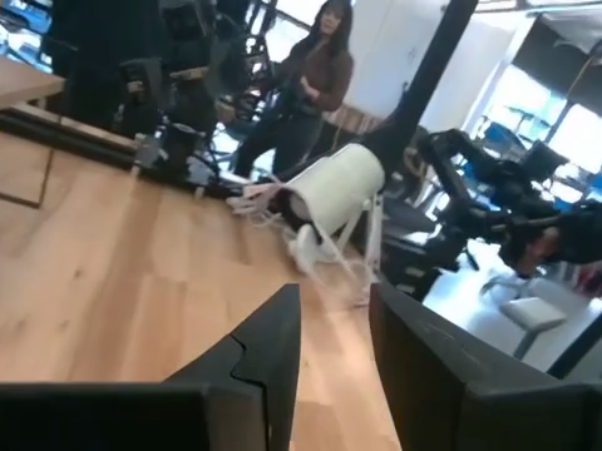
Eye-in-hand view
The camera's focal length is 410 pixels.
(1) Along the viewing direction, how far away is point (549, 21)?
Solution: Close to 375.7 centimeters.
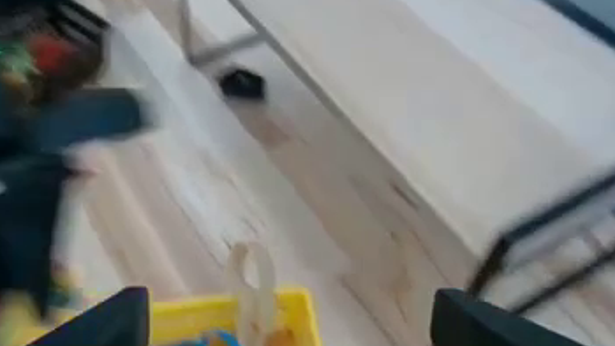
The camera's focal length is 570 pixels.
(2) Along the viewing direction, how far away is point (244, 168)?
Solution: Close to 54.6 centimeters.
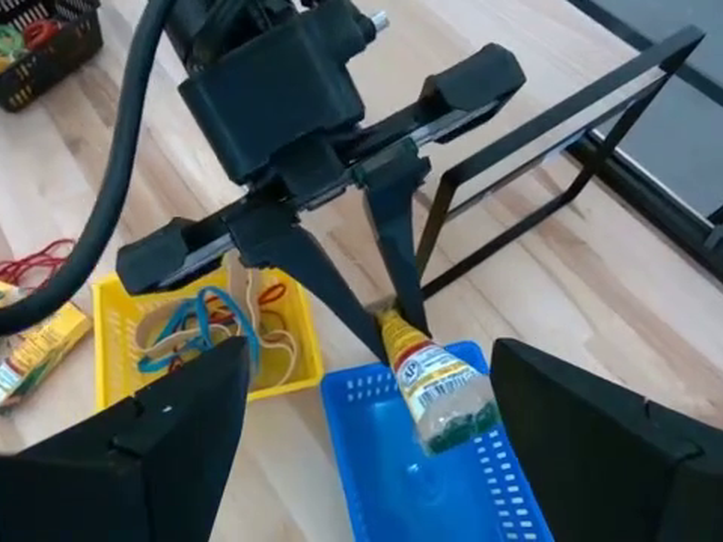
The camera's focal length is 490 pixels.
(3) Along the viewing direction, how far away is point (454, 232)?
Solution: Close to 45.4 centimeters.
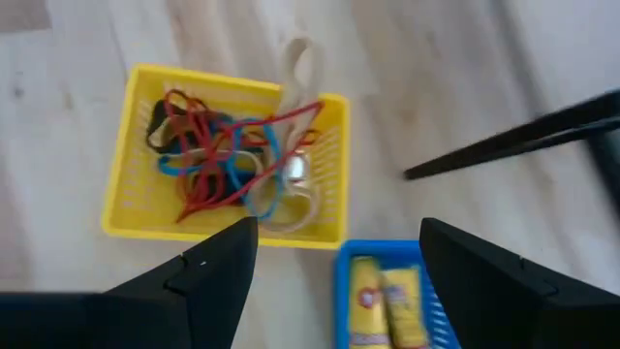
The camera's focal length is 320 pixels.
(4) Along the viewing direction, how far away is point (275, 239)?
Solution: Close to 20.9 centimeters.
